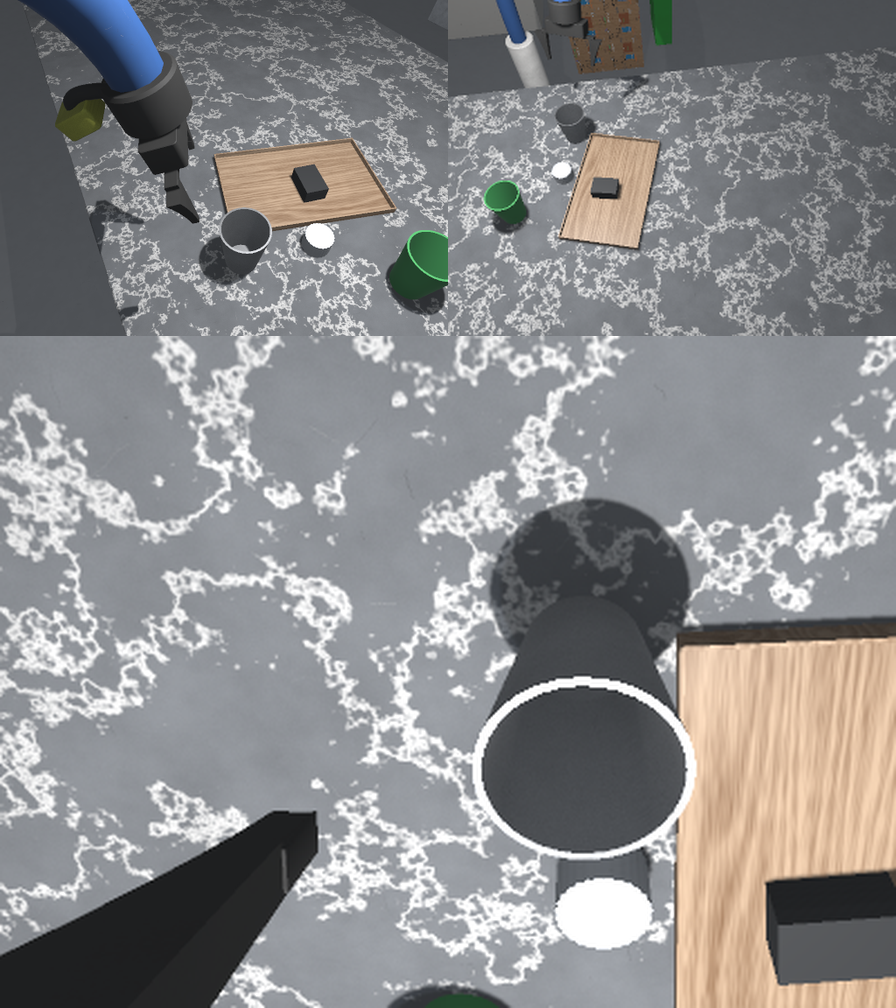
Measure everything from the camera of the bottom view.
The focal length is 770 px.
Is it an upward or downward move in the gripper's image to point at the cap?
down

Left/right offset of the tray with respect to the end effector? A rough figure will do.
14 cm to the right

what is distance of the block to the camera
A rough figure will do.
39 cm

